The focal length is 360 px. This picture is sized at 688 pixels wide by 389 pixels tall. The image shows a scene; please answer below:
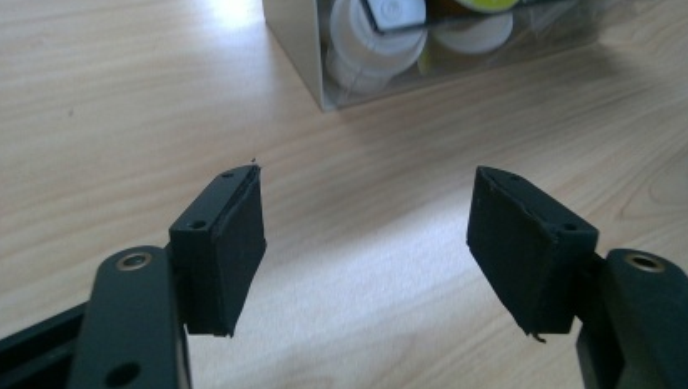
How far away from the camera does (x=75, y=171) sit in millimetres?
199

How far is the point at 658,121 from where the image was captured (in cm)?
25.3

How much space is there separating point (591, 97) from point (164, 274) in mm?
305

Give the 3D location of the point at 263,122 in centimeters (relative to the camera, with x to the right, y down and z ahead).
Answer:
(-5.1, -4.5, 22.9)

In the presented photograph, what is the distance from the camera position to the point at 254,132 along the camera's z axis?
0.223m

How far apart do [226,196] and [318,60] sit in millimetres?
154

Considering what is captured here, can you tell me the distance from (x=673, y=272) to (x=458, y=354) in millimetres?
104

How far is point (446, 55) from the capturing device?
9.09 inches

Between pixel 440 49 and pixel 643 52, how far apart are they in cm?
21.4

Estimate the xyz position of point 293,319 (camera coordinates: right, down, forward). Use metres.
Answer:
(-0.022, 0.055, 0.158)

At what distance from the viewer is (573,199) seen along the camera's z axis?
20.7 cm

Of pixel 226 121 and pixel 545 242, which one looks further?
pixel 226 121

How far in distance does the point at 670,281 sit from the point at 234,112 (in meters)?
0.223

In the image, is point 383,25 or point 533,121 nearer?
point 383,25

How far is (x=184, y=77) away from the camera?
0.250 metres

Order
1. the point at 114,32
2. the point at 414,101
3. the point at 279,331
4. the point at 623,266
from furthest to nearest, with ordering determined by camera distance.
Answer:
the point at 114,32 → the point at 414,101 → the point at 279,331 → the point at 623,266

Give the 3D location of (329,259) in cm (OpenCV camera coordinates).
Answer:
(-0.7, 3.2, 17.6)

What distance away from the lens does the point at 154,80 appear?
0.811 feet

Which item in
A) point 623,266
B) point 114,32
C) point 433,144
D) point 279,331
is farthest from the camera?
point 114,32

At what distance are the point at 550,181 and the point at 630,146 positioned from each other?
7.3 centimetres

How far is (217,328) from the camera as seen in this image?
7.7cm

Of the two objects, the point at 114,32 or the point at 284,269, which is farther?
the point at 114,32

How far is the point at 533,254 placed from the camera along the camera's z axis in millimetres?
78
